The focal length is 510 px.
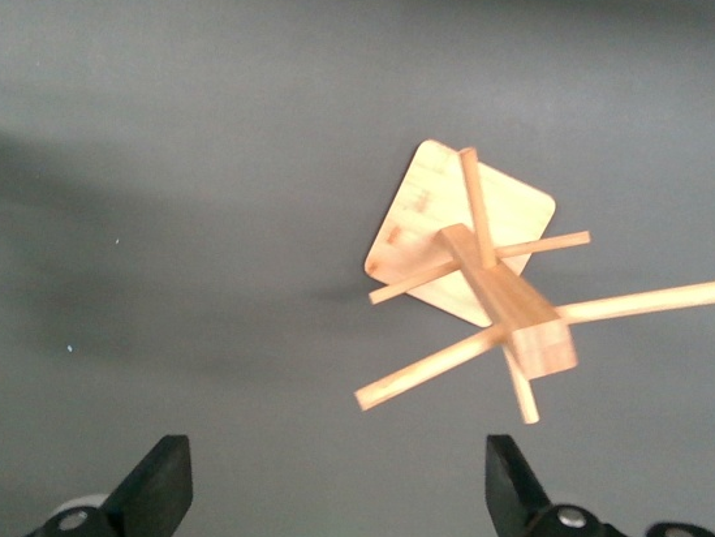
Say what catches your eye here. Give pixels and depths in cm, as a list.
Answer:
- wooden rack (489,271): 33.0 cm

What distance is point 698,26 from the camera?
0.50 metres

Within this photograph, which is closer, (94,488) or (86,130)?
(86,130)

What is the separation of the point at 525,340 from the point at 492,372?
0.38 m

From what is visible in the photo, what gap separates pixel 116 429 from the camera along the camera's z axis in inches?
24.93

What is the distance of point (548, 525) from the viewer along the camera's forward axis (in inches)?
4.02

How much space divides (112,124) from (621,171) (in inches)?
21.91

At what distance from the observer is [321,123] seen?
544 mm

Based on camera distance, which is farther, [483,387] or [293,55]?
[483,387]

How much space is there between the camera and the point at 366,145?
545mm

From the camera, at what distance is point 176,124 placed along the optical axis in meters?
0.55

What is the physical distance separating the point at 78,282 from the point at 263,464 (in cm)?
31.6

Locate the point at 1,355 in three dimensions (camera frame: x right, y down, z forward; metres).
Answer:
(-0.440, 0.107, 0.621)

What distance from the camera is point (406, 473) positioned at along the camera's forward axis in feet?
2.04

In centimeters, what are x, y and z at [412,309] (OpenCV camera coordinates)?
(6.3, 4.7, 58.0)

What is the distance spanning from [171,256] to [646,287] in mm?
541

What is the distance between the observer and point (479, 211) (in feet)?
1.03

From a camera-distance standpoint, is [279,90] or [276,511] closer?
[279,90]
